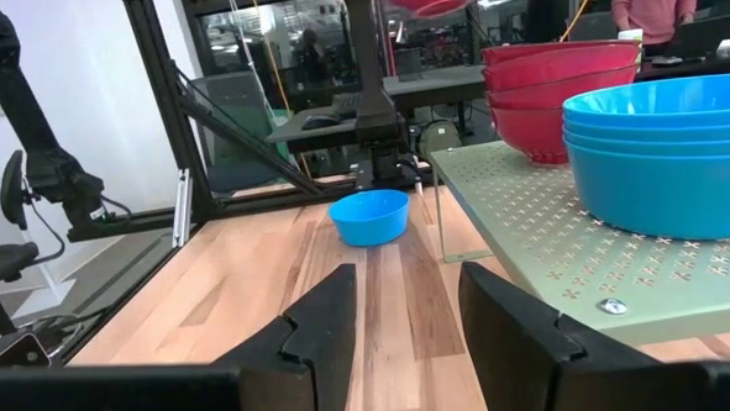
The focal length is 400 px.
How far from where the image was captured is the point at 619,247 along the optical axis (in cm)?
19.5

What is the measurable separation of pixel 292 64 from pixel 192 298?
11.435 ft

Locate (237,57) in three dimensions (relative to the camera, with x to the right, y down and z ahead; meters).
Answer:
(-1.177, -1.370, 3.719)

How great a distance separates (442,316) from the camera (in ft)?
1.268

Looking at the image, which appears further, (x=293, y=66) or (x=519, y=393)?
(x=293, y=66)

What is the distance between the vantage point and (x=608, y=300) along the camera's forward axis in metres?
0.159

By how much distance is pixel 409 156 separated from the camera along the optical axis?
31.40 inches

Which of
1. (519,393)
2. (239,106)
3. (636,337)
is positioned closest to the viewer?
(519,393)

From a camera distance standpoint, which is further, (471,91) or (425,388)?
(471,91)

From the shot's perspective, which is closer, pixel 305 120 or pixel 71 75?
pixel 305 120

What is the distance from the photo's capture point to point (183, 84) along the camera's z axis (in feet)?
2.392

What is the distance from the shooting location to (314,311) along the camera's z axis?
7.5 centimetres

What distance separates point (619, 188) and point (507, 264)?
6.6 centimetres

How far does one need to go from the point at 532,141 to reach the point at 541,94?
0.126 feet

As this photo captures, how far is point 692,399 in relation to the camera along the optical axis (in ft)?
0.118

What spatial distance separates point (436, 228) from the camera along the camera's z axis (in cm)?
57.7

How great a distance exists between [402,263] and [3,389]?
478 millimetres

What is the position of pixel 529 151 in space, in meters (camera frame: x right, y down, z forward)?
(0.135, -0.045, 0.326)

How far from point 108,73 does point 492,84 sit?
11.793ft

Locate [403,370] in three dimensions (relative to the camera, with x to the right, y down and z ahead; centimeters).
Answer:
(3.2, 13.8, 33.0)

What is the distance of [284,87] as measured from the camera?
3749 mm

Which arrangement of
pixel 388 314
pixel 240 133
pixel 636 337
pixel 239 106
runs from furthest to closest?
pixel 239 106, pixel 240 133, pixel 388 314, pixel 636 337

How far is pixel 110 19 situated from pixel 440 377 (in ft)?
12.559
